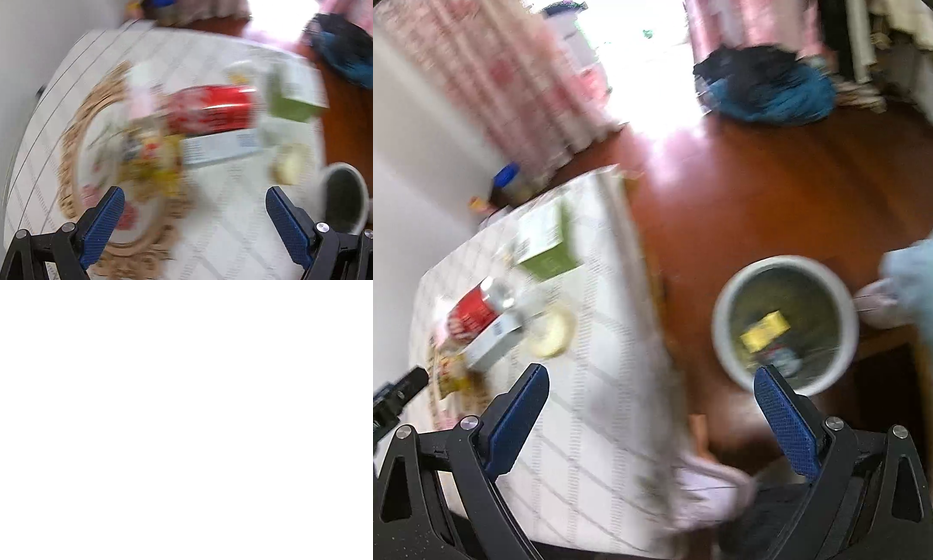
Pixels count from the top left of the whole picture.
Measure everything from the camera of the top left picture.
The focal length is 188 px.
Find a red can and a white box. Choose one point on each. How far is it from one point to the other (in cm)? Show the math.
Red can: at (217, 107), depth: about 22.5 cm
White box: at (220, 147), depth: about 23.5 cm
Gap across the image: about 4.9 cm
Depth gap = 23.5 - 22.5 = 1.0 cm
Straight-line distance = sqrt(gap across the image^2 + depth gap^2) = sqrt(4.9^2 + 1.0^2) = 5.0 cm
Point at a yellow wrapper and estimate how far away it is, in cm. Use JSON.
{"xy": [159, 162], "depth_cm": 21.1}
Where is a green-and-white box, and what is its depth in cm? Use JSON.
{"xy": [294, 92], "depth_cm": 24.2}
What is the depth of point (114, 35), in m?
0.366
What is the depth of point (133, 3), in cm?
77.7
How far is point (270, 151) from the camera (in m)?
0.264
